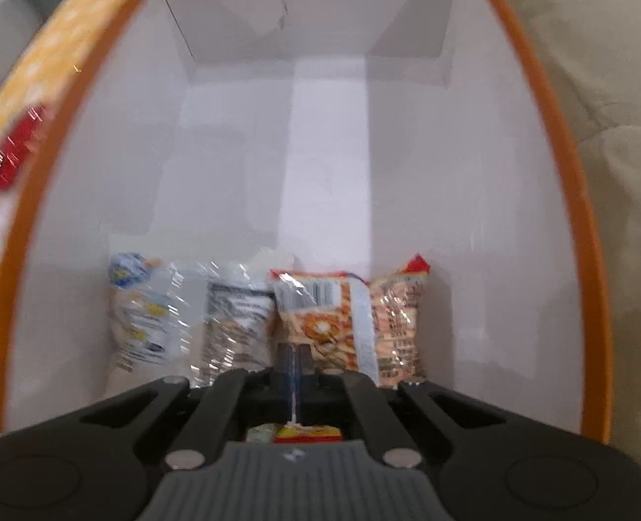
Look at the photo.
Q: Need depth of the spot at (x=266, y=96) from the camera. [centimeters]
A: 25.1 cm
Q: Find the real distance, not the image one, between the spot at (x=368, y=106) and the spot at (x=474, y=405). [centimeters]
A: 21.9 cm
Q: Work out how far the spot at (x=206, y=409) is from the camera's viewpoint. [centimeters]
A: 7.1 cm
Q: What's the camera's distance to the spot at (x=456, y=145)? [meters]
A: 0.226 m
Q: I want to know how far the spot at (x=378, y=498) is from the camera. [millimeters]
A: 46 mm
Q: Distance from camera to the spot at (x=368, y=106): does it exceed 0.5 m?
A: no
